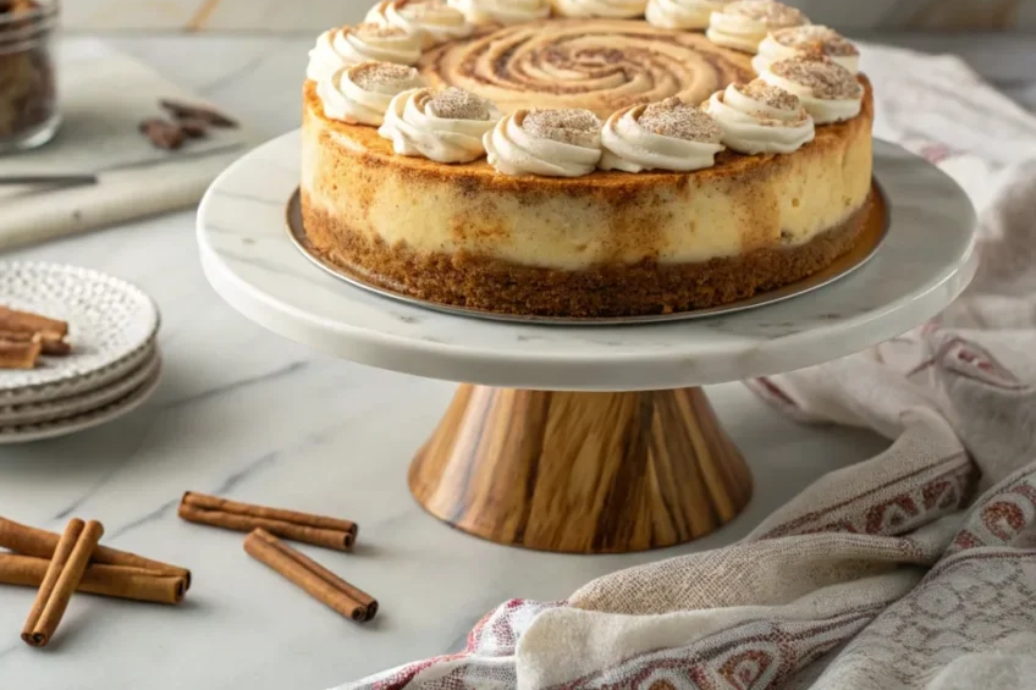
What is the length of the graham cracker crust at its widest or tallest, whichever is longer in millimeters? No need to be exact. 197
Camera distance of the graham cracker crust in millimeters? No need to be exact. 864
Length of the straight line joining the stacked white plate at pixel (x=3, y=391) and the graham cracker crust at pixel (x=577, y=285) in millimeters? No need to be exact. 247
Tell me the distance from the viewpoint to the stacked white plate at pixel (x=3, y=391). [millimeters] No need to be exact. 951
